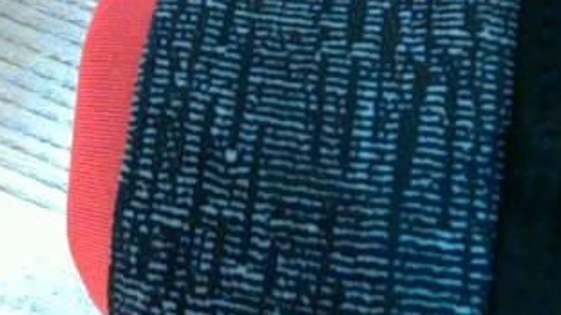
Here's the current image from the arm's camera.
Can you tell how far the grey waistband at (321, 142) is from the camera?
6.4 cm.
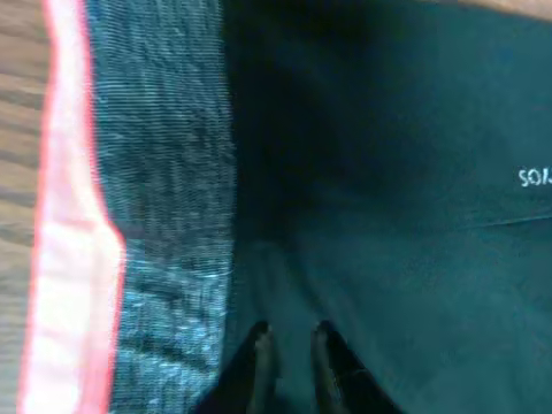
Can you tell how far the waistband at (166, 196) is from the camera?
12.6 cm.
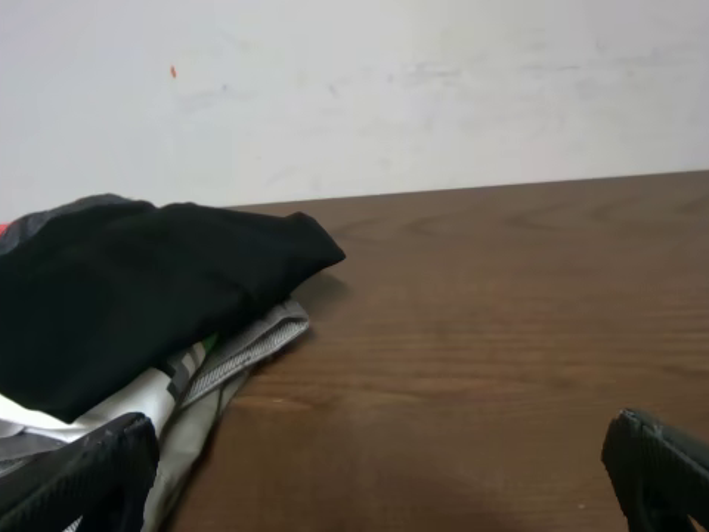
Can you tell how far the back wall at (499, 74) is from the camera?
54.1 cm.
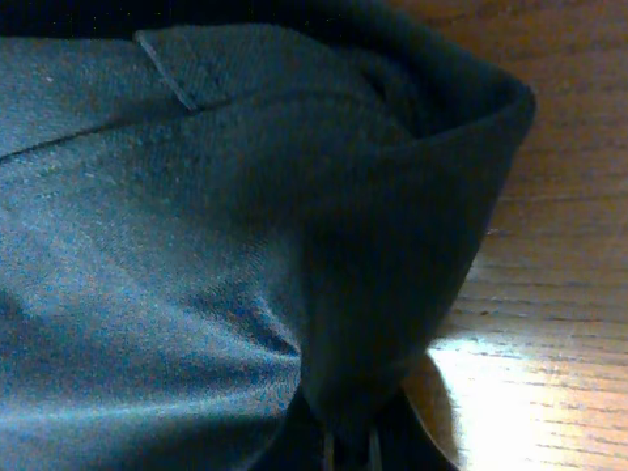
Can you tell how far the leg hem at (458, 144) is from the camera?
6.1 cm.
